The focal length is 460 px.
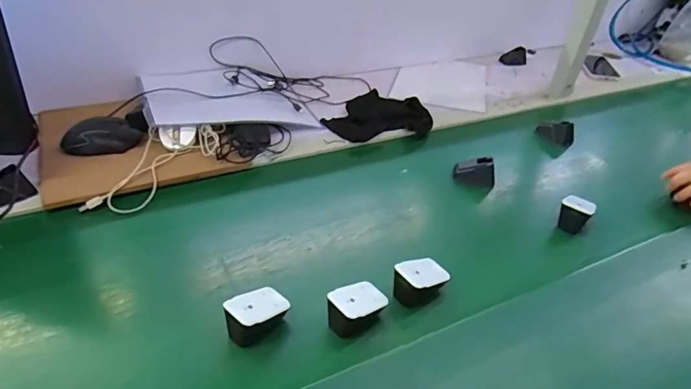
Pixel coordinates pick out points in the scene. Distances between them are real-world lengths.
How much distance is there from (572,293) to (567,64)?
632 millimetres

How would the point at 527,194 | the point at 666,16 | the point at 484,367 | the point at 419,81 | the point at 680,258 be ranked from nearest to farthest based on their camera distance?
the point at 484,367, the point at 680,258, the point at 527,194, the point at 419,81, the point at 666,16

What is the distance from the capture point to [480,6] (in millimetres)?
1246

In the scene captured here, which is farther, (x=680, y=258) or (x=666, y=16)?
(x=666, y=16)

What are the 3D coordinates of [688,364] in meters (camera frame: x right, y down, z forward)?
(0.397, 0.197, 0.536)

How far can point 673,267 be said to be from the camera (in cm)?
63.8

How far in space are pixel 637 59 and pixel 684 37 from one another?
0.174 meters

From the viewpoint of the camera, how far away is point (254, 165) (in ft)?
2.518

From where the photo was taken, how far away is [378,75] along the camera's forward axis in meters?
1.095

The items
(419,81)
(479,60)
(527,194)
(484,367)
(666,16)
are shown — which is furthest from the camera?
(666,16)

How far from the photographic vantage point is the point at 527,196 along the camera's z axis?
87.8 cm

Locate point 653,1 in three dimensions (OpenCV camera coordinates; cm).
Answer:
(96.6, -60.4, 145.2)

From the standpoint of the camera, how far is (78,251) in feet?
1.907

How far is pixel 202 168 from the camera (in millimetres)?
729

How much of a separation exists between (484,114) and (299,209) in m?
0.491

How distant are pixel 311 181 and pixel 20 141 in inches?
16.15

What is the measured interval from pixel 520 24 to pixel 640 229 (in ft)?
2.618

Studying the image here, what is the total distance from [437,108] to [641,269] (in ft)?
1.591

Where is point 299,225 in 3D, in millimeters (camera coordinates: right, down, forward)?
(-69, 46, 688)

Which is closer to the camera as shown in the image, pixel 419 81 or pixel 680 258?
pixel 680 258

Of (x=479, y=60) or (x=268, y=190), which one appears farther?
(x=479, y=60)

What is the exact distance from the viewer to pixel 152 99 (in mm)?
816

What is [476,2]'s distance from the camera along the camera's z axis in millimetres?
1233
